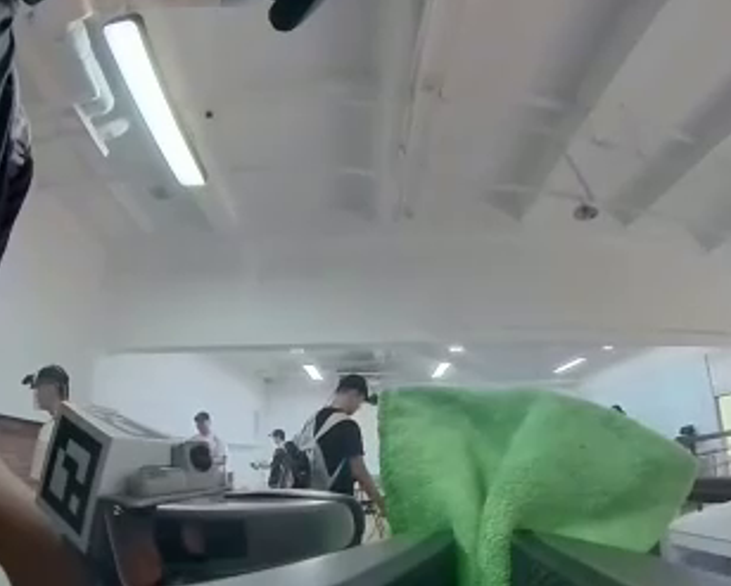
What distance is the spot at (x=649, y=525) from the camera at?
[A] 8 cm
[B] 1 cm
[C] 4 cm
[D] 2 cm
[A]
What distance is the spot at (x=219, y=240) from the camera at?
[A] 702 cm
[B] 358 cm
[B]
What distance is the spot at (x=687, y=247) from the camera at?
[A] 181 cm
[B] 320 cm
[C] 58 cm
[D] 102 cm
[B]
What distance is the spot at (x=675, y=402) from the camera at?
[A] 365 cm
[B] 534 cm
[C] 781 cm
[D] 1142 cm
[A]
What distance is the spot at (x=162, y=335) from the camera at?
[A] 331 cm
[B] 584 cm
[A]
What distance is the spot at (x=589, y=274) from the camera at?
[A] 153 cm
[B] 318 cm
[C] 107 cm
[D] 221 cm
[B]
